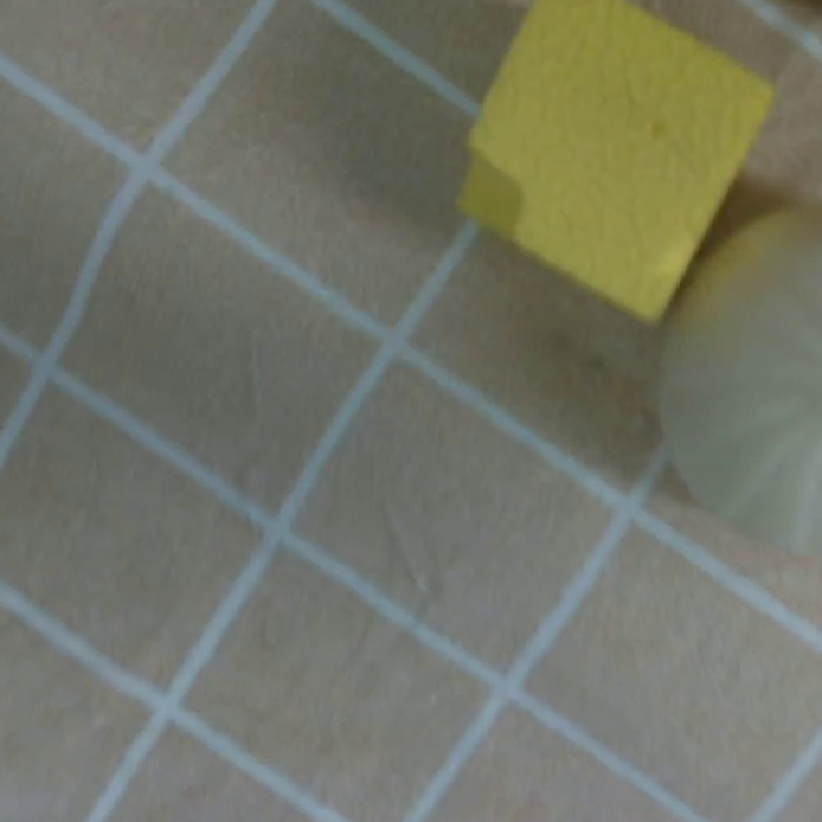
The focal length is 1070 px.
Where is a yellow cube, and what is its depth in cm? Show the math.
Location: (624, 115)
Opposite edges: (494, 84), (719, 203)
Span in the image = √((719 - 494)² + (203 - 84)²) = 255 px
Actual span ≈ 3.8 cm
Distance = focal length × actual span / span in the image = 1070 × 3.8 / 255 = 15.9 cm
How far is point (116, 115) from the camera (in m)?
0.210
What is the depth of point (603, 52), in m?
0.158
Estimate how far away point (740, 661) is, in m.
0.200
